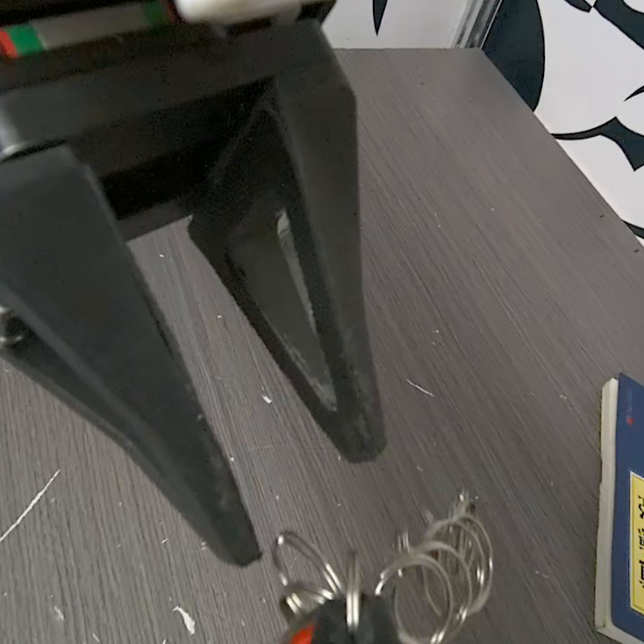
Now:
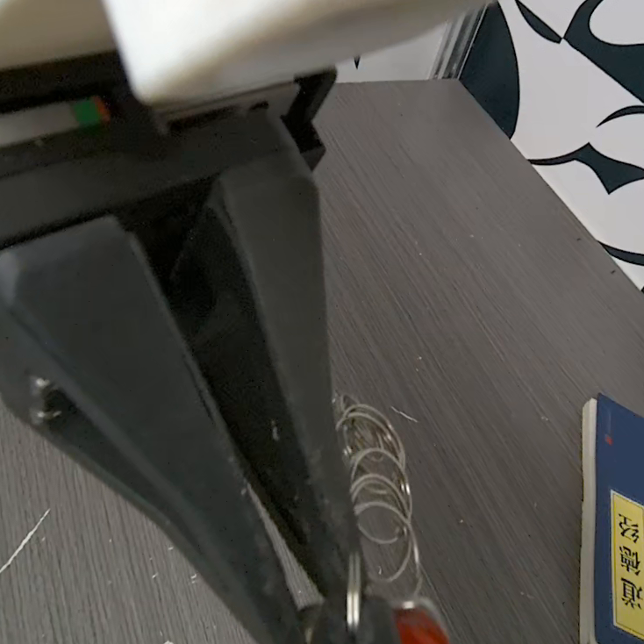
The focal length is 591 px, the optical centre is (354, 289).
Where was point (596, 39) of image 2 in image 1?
[627, 7]
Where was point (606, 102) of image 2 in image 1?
[636, 74]
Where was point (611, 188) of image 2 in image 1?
[637, 164]
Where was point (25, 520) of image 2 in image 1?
[34, 480]
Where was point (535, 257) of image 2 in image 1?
[556, 233]
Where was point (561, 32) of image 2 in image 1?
[590, 1]
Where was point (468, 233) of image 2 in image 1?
[488, 207]
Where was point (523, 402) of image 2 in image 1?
[541, 379]
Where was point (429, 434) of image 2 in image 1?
[445, 409]
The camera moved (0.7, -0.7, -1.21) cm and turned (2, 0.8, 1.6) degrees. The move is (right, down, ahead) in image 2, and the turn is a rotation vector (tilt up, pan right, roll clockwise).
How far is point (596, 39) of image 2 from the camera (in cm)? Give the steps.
Match in image 1: (627, 7)
Lens distortion: small, but non-square pixels can throw off triangulation
Depth ≈ 67.7 cm
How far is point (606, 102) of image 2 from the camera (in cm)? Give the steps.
Match in image 1: (636, 74)
Lens distortion: small, but non-square pixels can throw off triangulation
Depth ≈ 67.8 cm
